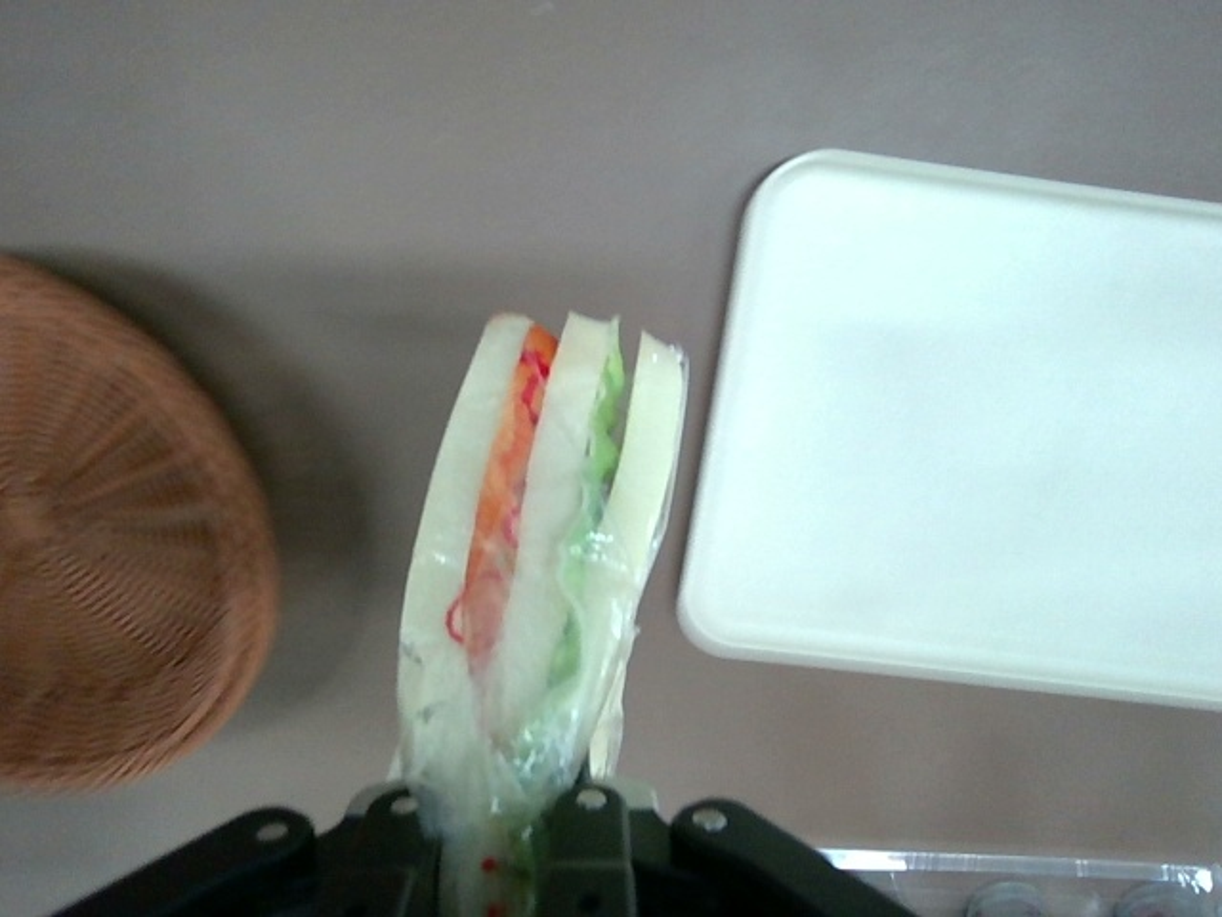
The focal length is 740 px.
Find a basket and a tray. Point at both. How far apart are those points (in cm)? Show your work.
Basket: pixel (105, 554), depth: about 40.0 cm
Tray: pixel (974, 421), depth: about 38.6 cm
Gap in the image plane: about 47.1 cm
Depth gap = 40.0 - 38.6 = 1.4 cm
Total distance = sqrt(gap in the image plane^2 + depth gap^2) = sqrt(47.1^2 + 1.4^2) = 47.1 cm
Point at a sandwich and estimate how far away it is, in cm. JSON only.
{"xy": [545, 574], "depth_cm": 13.3}
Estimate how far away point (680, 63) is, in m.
0.333
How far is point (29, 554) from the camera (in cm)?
40.1
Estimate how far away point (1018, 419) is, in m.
0.385
